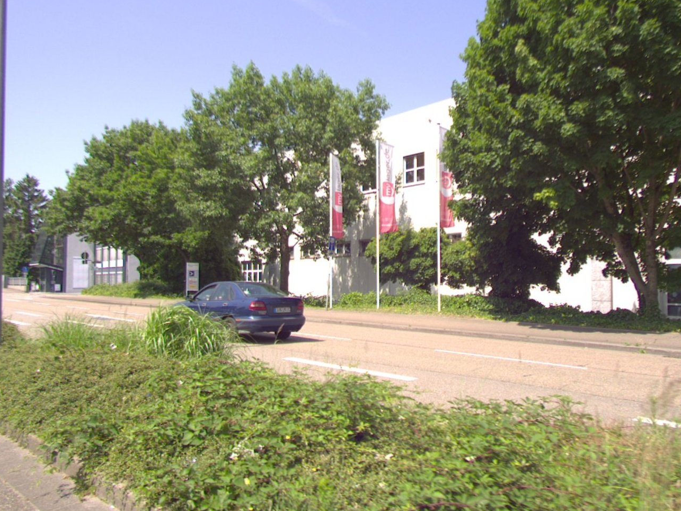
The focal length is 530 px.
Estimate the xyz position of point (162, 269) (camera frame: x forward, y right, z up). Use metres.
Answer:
(42.86, -13.95, -1.09)

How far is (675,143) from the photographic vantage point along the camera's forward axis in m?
15.1

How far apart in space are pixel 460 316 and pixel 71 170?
147ft

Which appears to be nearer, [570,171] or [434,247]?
[570,171]

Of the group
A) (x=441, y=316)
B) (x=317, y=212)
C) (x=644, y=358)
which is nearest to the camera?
(x=644, y=358)

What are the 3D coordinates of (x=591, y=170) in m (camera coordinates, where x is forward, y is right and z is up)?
(17.28, 8.43, 2.79)

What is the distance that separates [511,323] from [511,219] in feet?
14.6

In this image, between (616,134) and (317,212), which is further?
(317,212)

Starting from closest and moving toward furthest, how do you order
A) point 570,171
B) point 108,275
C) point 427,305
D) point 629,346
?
point 629,346, point 570,171, point 427,305, point 108,275

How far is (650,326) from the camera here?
46.7ft

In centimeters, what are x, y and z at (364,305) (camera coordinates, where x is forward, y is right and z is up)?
(2415, 115, -222)

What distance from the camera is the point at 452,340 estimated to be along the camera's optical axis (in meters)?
13.3

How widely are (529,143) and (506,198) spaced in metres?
4.64

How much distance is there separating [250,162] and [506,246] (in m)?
13.5

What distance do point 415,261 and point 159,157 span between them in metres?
21.7

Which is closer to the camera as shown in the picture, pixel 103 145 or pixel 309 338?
pixel 309 338

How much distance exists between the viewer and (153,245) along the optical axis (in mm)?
48291

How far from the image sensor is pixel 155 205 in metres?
42.7

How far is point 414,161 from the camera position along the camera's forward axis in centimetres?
3581

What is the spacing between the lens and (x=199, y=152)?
92.3 ft

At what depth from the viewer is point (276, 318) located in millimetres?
11035

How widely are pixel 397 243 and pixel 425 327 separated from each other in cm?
907

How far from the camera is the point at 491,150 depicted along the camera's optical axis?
14533mm
